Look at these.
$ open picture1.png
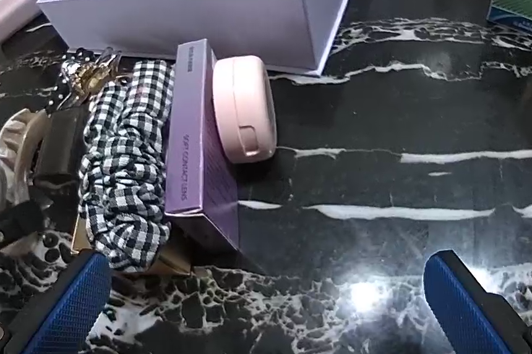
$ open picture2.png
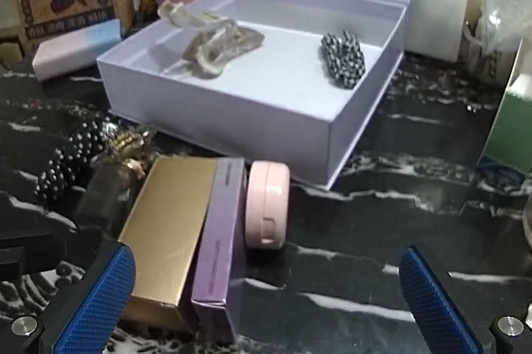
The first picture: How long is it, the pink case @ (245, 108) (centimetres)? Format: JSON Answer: {"answer_cm": 4.7}
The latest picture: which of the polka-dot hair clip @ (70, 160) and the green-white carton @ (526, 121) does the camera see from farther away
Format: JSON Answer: {"answer": "polka-dot hair clip"}
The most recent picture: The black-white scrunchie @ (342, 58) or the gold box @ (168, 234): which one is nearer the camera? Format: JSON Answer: {"answer": "gold box"}
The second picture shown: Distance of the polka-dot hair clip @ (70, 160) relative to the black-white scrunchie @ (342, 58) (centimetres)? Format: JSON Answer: {"answer_cm": 25.2}
